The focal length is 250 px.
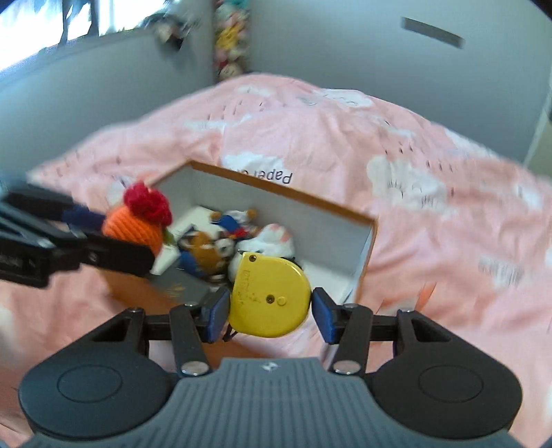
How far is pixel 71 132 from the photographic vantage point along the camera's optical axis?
1076mm

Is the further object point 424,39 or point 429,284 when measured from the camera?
point 424,39

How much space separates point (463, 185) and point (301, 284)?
579mm

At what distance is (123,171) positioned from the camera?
18.71 inches

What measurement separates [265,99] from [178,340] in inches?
37.58

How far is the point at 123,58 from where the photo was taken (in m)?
1.15

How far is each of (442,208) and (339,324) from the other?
0.45m

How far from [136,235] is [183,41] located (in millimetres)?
1950

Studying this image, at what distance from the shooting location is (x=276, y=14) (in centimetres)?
153.8

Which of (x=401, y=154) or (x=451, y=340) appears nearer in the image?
(x=451, y=340)

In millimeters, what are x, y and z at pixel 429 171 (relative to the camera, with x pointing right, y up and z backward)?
(358, 140, -500)

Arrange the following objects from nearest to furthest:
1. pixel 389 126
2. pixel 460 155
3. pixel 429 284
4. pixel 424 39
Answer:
pixel 429 284 → pixel 460 155 → pixel 389 126 → pixel 424 39

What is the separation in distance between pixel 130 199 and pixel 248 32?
2.38m

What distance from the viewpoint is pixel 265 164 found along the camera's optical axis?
483 mm

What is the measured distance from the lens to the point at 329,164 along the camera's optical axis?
0.47 metres

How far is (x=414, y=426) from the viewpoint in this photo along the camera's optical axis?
0.04 metres

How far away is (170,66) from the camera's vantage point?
58.60 inches

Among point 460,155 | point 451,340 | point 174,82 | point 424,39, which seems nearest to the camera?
point 451,340

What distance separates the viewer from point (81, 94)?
3.359 ft

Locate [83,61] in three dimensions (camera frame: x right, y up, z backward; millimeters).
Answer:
(-1081, 983, -924)

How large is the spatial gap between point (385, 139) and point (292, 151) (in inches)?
9.37

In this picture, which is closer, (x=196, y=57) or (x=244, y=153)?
(x=244, y=153)

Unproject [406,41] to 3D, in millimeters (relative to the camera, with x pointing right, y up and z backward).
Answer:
(851, 1215, -1132)
